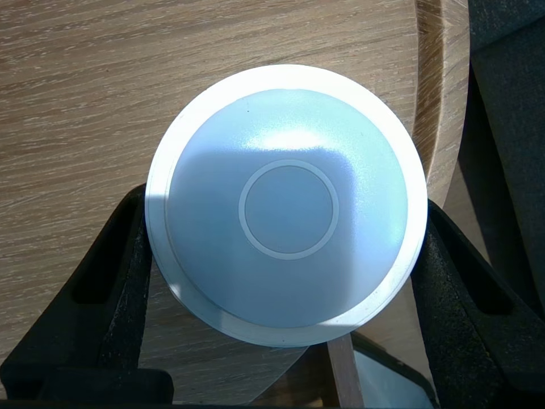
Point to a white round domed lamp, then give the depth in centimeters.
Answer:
(287,207), 8.8 centimeters

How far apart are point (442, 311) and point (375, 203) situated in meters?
0.028

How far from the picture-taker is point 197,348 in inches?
5.84

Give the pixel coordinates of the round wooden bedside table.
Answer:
(28, 142)

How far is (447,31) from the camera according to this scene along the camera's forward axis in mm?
156

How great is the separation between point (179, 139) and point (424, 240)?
66mm

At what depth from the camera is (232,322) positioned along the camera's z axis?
0.089 m

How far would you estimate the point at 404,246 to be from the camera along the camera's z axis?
0.298 feet

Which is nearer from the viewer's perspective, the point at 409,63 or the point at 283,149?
the point at 283,149

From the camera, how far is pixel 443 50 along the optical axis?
156 millimetres

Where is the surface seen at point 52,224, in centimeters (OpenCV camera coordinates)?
(-9.5, 0.8, 15.2)

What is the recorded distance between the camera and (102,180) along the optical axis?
151 millimetres

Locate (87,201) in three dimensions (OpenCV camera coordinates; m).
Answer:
(-0.079, -0.001, 0.151)

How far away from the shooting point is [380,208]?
0.089m

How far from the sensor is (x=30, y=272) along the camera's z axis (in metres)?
0.151

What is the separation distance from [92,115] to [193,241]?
0.330 ft

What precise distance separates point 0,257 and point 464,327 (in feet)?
0.570

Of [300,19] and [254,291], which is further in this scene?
[300,19]
